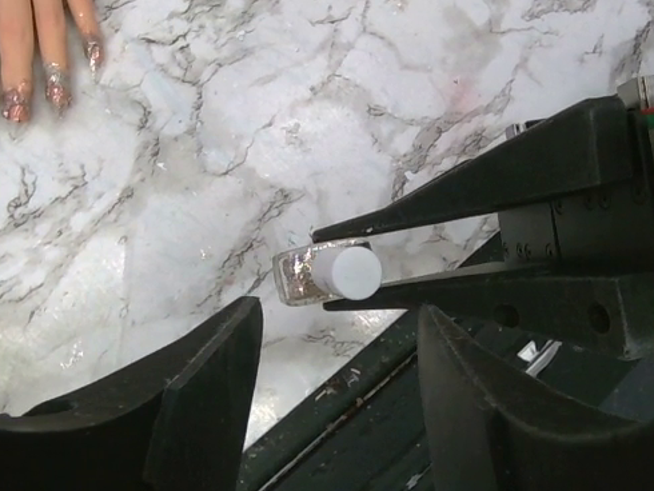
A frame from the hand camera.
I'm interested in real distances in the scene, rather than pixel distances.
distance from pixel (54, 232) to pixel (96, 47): 4.5 inches.
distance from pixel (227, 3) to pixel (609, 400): 15.7 inches.
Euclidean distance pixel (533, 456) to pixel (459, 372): 1.8 inches.
